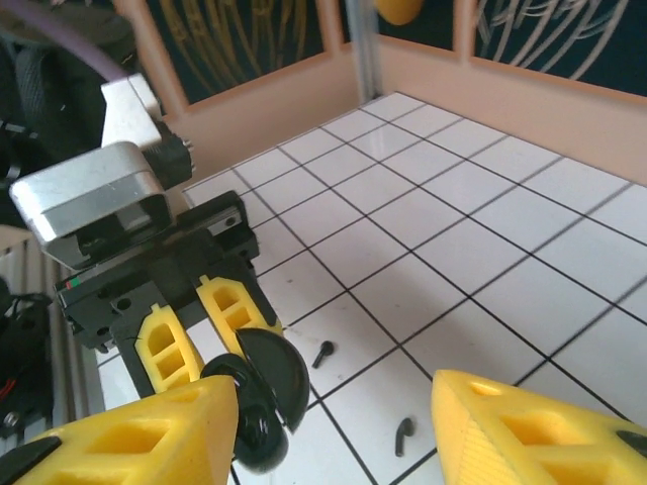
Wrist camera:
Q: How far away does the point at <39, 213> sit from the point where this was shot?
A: 12.1 centimeters.
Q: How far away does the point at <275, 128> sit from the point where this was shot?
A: 85.4 centimeters.
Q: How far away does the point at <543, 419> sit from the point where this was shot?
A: 6.9 centimeters.
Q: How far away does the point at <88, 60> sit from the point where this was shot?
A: 16.3 centimeters.
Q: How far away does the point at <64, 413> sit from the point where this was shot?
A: 43.9 centimeters.
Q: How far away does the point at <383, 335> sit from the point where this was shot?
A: 43.3 centimeters.
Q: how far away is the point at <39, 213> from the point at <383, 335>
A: 36.3 centimeters.
